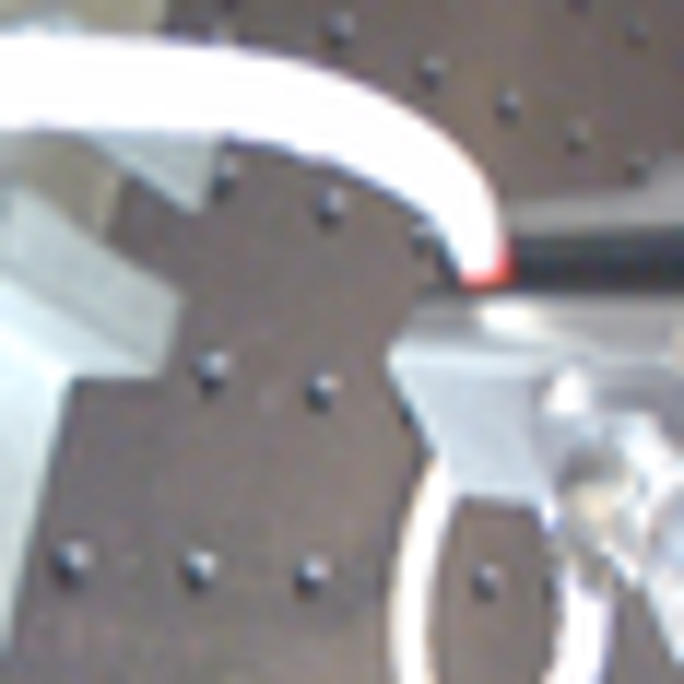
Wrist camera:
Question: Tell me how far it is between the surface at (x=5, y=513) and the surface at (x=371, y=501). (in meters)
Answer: 0.077m.

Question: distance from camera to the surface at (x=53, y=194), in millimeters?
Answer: 180mm.

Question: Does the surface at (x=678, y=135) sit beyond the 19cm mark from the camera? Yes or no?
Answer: Yes.

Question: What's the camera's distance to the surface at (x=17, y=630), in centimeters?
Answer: 17.8cm.

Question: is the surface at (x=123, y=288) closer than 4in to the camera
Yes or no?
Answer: No.

